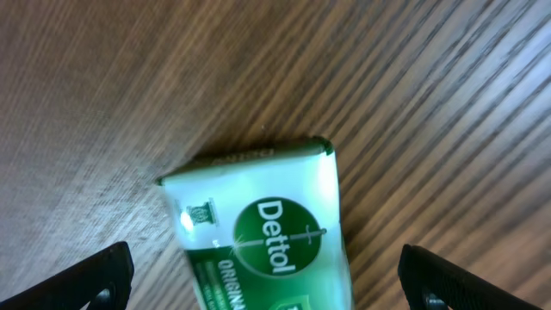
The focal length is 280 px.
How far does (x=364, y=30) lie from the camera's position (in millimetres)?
95

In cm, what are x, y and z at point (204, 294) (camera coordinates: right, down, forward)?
(-2.4, 4.9, 9.6)

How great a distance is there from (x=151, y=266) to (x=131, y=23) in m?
0.102

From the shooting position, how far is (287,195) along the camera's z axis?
86mm

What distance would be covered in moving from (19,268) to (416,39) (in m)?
0.198

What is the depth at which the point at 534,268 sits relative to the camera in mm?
112

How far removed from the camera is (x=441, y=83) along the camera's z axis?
0.097 m

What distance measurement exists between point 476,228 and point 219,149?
0.106 m

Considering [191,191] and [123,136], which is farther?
[123,136]

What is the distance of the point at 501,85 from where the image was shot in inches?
3.76

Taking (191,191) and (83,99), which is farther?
(83,99)

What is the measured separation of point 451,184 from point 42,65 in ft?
0.536

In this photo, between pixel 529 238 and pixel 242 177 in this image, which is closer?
pixel 242 177

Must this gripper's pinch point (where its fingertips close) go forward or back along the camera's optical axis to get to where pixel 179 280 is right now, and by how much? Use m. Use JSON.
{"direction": "forward", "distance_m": 0.033}

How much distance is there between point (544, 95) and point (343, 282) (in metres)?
0.095

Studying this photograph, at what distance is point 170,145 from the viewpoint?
11.1 centimetres

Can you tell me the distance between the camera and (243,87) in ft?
0.337

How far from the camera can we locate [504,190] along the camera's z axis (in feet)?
0.344

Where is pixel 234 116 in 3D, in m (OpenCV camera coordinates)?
(-0.014, -0.014, 0.106)

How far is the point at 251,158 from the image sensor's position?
0.089 meters

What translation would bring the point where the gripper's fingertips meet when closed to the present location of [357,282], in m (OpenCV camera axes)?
(0.037, 0.021, 0.026)

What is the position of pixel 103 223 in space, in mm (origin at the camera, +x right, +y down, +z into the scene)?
(-75, 31, 123)

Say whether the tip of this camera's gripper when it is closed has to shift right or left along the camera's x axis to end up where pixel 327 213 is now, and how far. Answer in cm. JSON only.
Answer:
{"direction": "right", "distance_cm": 1.7}

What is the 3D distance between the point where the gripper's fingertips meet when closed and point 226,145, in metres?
0.045

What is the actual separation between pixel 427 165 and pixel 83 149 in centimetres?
13.7
